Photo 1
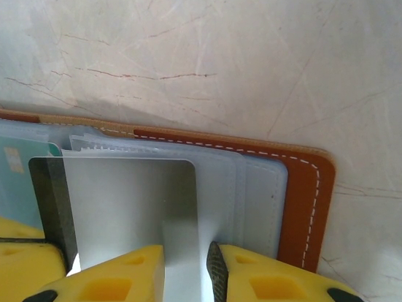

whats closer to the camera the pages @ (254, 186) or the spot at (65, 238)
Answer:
the pages @ (254, 186)
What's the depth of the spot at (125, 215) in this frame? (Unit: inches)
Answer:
around 3.8 inches
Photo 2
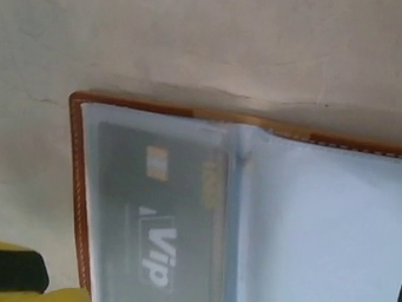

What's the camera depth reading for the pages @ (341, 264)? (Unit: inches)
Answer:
around 5.0 inches
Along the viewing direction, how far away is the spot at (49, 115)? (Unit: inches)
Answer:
around 7.9 inches
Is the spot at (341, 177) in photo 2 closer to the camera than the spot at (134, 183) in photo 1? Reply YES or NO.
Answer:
NO
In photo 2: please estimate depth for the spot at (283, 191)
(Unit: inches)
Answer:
around 5.2 inches
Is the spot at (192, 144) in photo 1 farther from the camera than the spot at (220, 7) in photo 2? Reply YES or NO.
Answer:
NO
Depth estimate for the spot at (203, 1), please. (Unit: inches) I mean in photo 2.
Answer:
around 5.7 inches
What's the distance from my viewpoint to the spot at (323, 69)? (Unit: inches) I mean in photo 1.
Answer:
around 2.6 inches
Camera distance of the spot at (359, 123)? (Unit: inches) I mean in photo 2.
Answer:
around 4.9 inches
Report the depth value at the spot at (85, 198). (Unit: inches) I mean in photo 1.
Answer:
around 3.8 inches
